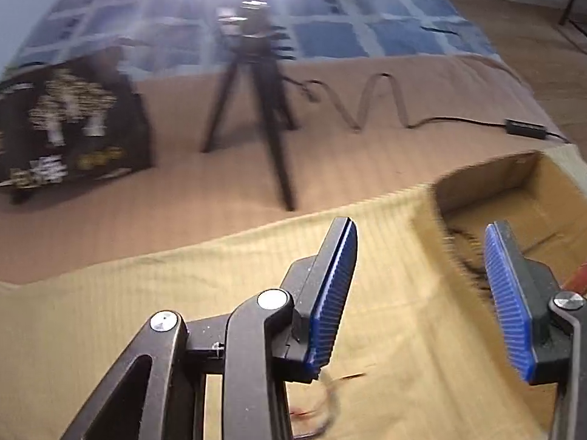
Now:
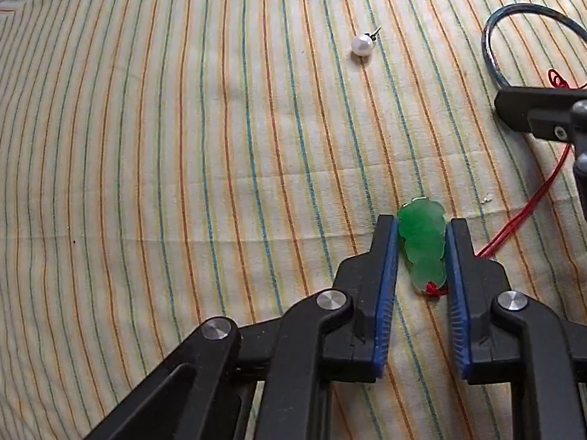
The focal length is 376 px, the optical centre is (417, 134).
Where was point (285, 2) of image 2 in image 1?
hidden
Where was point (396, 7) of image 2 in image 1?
hidden
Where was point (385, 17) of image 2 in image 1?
hidden
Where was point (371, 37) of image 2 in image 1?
hidden
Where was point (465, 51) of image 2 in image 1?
hidden
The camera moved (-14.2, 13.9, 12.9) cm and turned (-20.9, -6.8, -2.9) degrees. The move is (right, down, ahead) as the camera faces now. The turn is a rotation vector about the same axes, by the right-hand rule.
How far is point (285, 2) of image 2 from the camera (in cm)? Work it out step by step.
Same point in image 1: hidden, so can't triangulate
Depth ≈ 15.4 cm
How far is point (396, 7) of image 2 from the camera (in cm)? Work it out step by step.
Same point in image 1: hidden, so can't triangulate
Depth ≈ 16.2 cm
